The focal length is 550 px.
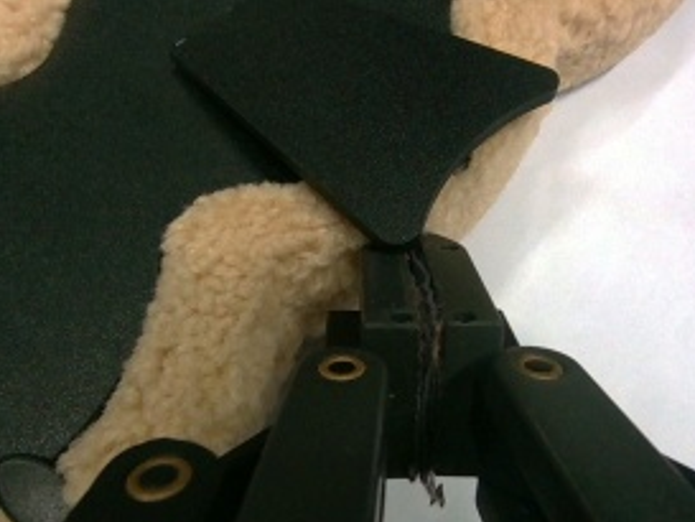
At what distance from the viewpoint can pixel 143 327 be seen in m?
0.093

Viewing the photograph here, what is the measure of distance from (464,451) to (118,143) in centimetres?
8.7

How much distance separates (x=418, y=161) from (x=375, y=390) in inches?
1.92

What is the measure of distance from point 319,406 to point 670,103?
0.455 ft

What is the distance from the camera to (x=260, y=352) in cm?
9.2

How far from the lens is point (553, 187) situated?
0.136 m

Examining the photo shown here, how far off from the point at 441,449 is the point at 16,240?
83mm

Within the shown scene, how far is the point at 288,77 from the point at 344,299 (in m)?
0.051

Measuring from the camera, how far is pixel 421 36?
0.381ft

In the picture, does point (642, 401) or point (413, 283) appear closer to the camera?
point (413, 283)

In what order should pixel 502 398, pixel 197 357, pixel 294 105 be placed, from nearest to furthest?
pixel 502 398 < pixel 197 357 < pixel 294 105

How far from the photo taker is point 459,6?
0.124m

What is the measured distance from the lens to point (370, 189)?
0.319ft

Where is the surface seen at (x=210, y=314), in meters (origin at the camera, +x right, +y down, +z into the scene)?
(-0.022, 0.009, 0.090)

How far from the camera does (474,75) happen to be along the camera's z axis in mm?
109

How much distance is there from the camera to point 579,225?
0.431 ft

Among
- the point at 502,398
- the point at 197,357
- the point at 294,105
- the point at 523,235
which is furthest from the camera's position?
the point at 523,235

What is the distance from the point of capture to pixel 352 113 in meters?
0.106

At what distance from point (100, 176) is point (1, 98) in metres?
0.032

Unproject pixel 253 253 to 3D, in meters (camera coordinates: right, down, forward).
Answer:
(-0.016, -0.001, 0.093)

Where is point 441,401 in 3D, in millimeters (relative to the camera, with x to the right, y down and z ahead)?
(13, 19, 74)

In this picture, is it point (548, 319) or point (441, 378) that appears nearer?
point (441, 378)

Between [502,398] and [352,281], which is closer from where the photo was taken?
[502,398]
